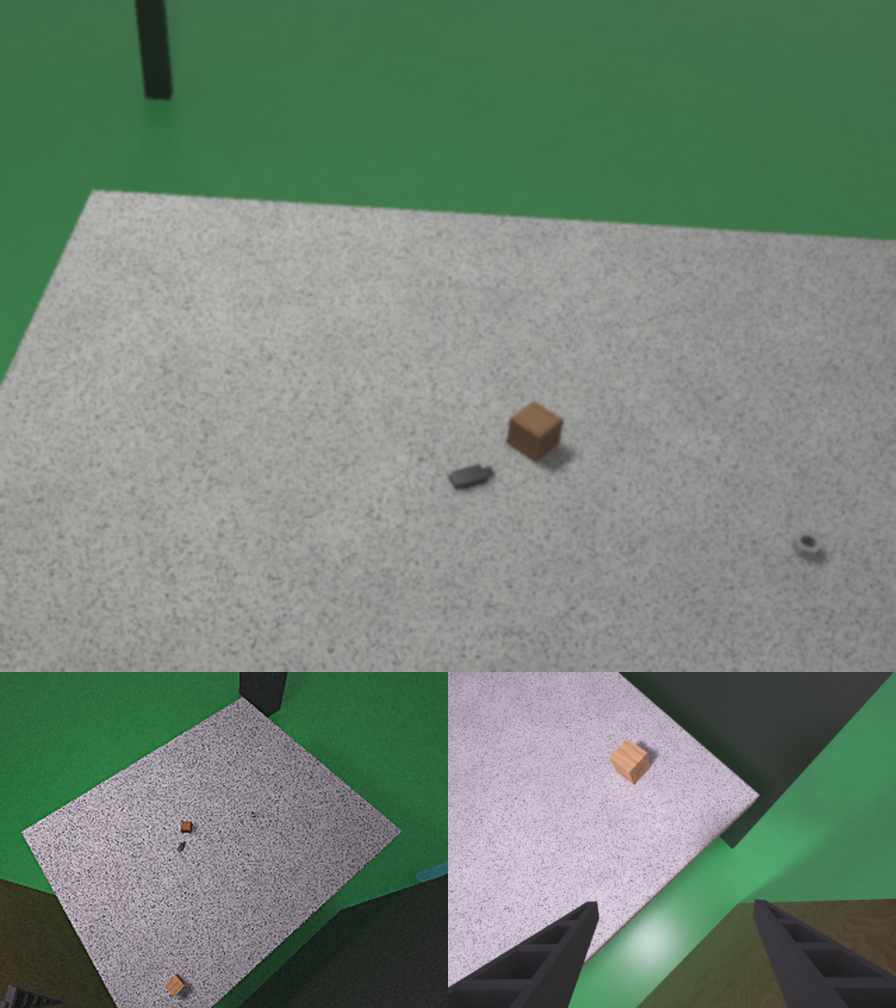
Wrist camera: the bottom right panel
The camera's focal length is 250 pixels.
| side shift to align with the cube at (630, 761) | 0.050 m left |
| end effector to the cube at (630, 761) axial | 0.201 m |
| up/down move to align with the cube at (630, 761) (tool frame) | 0.054 m up |
